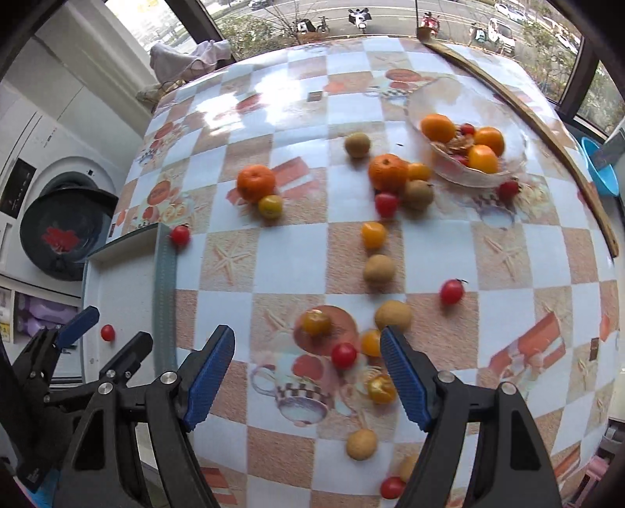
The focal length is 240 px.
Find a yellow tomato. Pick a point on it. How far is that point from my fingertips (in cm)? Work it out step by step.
Where the fingertips would meet: pixel (308, 333), depth ≈ 12.9 cm
Yellow tomato: pixel (315, 321), depth ≈ 17.4 cm
Ahead = object depth − fingertip depth = 17.4 − 12.9 = 4.5 cm
Right of the fingertips ≈ 0.6 cm
Down from the fingertips ≈ 0.4 cm
Total distance = √(ahead² + right² + down²) = √(4.5² + 0.6² + 0.4²) = 4.6 cm
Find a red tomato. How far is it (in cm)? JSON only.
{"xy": [344, 355], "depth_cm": 16.5}
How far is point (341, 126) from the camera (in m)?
0.236
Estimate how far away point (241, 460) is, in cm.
17.4
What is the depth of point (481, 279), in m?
0.163
